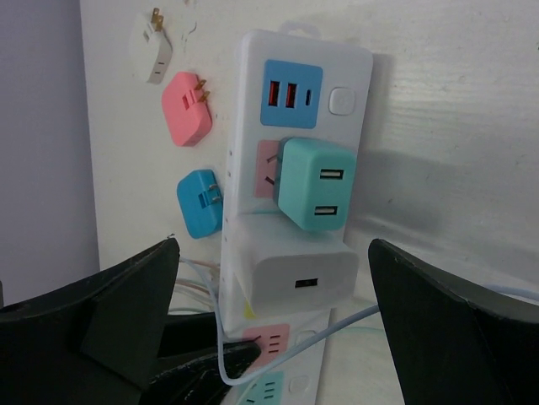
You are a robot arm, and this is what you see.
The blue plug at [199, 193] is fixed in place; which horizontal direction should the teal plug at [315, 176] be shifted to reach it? left
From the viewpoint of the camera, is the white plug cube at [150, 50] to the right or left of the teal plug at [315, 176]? left
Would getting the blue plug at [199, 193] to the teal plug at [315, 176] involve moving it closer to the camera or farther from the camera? closer
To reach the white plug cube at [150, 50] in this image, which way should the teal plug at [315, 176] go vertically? up
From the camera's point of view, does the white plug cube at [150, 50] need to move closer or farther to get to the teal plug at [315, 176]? closer
